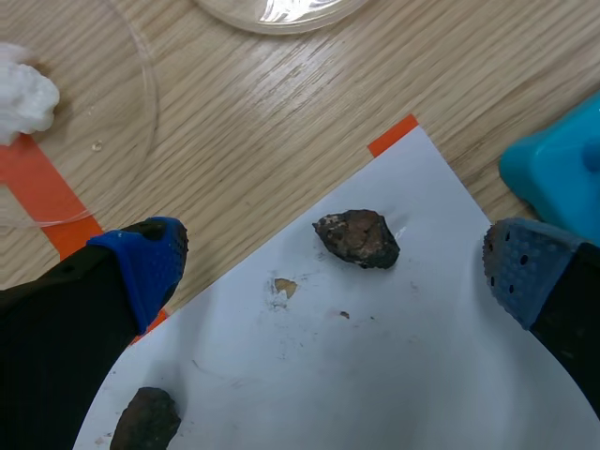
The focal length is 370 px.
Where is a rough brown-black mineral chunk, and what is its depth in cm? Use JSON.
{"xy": [357, 236], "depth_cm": 11.3}
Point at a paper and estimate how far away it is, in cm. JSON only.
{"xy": [424, 365], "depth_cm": 13.3}
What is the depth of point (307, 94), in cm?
13.1
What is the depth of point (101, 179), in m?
0.138
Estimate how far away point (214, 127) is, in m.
0.134
